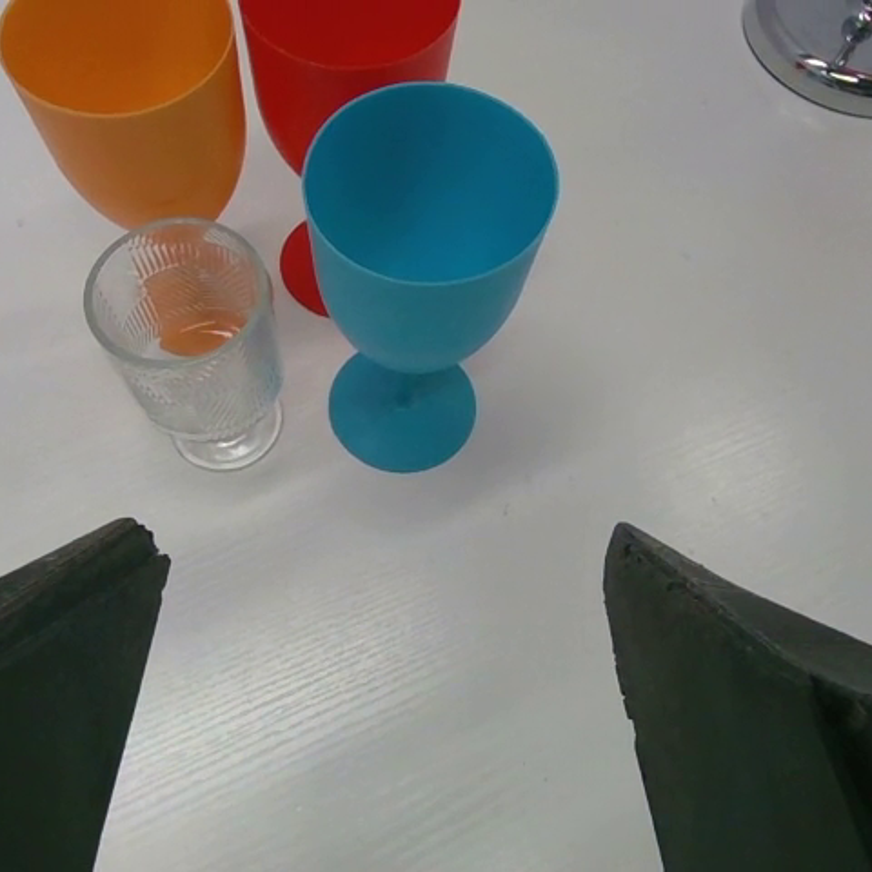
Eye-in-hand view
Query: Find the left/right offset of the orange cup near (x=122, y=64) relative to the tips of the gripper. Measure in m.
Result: left 0.110 m
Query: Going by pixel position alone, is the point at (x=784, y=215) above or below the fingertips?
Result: above
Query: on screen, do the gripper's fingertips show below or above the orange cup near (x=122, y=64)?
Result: below
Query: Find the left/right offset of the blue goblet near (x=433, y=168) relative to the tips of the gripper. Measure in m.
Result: right 0.014 m
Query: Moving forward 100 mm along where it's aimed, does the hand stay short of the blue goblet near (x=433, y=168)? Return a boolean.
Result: true
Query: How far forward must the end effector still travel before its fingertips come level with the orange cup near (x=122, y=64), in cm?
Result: 23.1 cm
